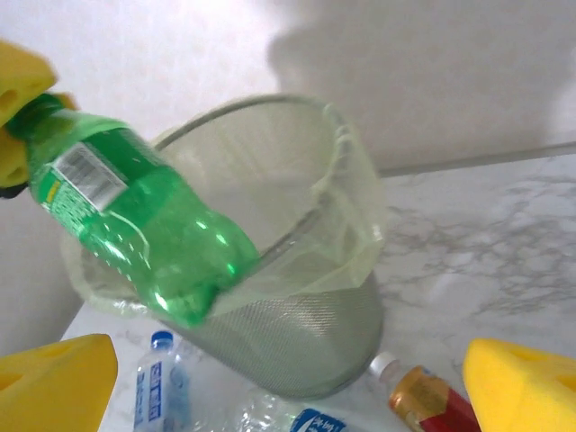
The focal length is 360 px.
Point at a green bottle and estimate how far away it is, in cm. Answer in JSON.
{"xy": [121, 200], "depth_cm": 15.9}
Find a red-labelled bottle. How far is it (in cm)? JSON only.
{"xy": [423, 400], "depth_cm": 33.8}
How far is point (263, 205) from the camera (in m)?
0.495
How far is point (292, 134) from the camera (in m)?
0.400
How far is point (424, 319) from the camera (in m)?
0.448
